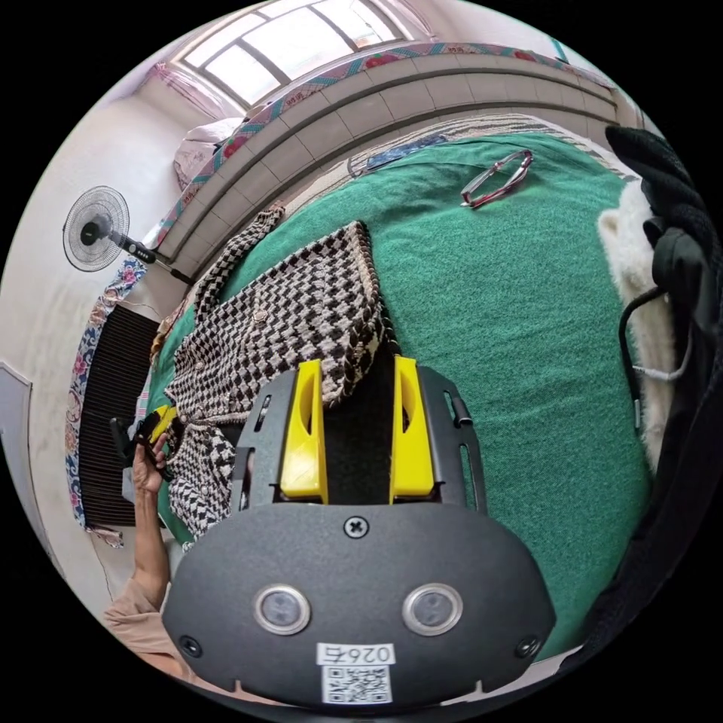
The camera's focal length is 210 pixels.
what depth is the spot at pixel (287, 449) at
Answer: ~7 cm.
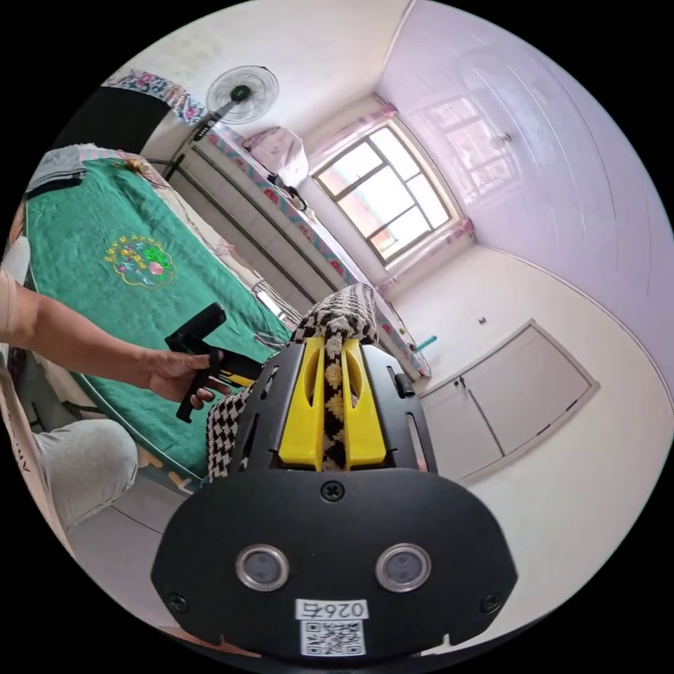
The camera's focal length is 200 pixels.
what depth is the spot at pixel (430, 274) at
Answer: ~351 cm.
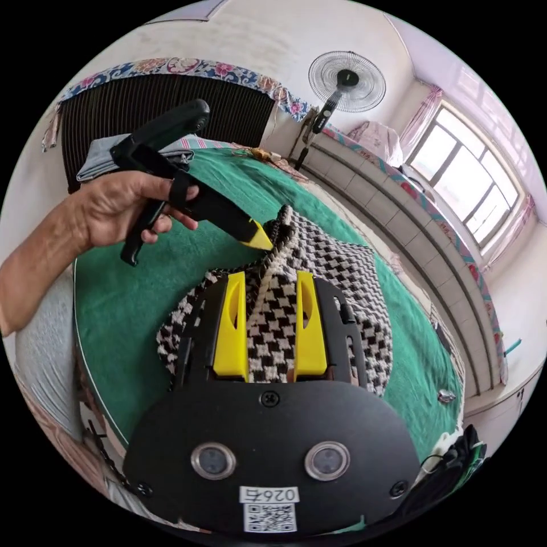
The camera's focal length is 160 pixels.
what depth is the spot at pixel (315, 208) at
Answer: ~55 cm.
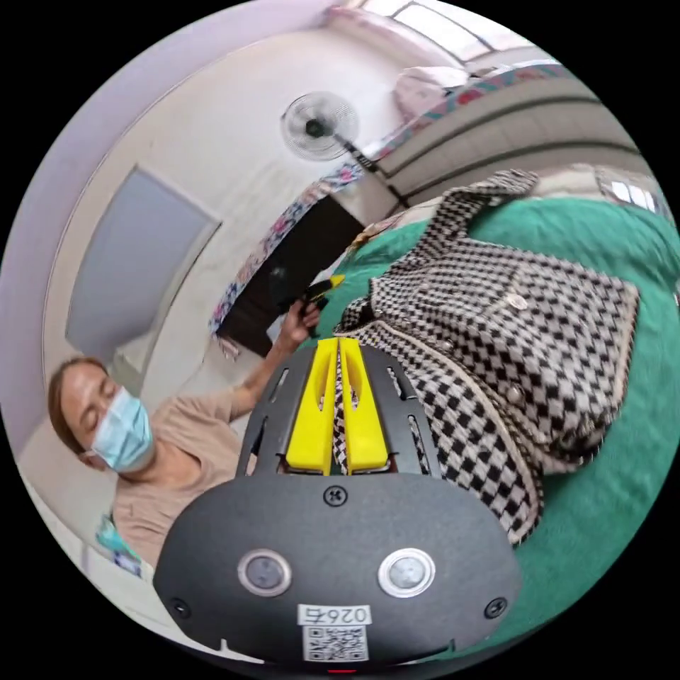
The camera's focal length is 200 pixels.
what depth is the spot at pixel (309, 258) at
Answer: ~137 cm.
